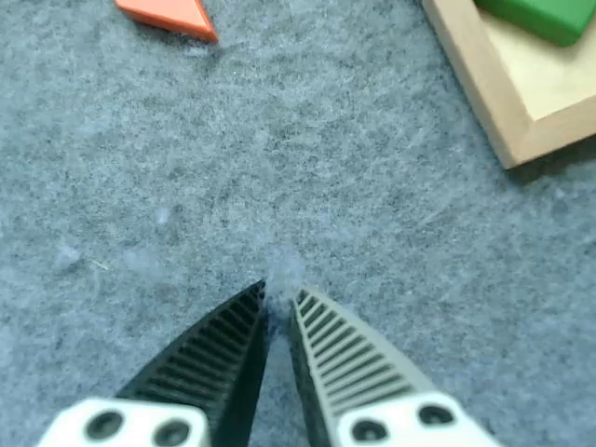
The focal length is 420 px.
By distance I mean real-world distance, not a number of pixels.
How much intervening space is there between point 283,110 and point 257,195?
0.03m

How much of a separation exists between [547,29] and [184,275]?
0.13 metres

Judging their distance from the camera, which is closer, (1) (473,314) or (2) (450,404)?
(2) (450,404)

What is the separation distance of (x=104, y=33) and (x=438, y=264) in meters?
0.14

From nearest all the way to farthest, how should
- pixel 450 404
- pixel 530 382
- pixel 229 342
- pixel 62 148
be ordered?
pixel 450 404 < pixel 229 342 < pixel 530 382 < pixel 62 148

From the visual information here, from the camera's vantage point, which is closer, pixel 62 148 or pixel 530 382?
pixel 530 382

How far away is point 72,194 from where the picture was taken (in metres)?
0.14

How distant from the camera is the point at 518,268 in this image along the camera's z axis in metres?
0.12

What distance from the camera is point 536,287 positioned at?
0.12 metres

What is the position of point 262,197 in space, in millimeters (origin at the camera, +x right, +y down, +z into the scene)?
(-11, -8, 135)

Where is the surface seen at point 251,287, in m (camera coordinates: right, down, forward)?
(-0.013, 0.019, 0.124)

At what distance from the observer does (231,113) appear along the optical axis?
13.8cm

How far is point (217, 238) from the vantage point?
136 millimetres

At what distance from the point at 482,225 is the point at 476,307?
25 millimetres

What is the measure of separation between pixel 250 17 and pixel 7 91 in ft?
0.29

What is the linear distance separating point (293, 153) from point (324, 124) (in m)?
0.01

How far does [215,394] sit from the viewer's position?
0.08 meters

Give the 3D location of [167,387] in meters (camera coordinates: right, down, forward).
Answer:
(-0.026, 0.033, 0.084)

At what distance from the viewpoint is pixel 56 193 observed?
0.14m

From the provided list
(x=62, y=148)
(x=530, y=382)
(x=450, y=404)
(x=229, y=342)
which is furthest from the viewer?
(x=62, y=148)

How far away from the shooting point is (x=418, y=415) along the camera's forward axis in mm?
72

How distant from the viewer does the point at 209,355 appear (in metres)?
0.09

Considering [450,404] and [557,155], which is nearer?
[450,404]
